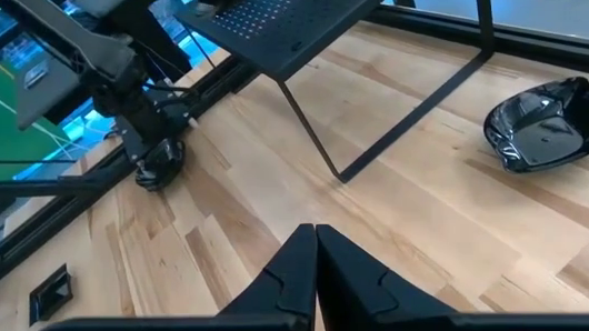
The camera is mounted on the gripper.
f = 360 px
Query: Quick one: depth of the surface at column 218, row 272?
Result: 37.8 cm
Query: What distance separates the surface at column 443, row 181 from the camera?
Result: 33.3 cm
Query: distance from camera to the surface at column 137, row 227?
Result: 49.2 cm
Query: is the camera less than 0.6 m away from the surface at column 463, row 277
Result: yes
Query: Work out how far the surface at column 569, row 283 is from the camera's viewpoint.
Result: 24.3 cm
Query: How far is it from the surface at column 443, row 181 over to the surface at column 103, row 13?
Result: 91.2 cm
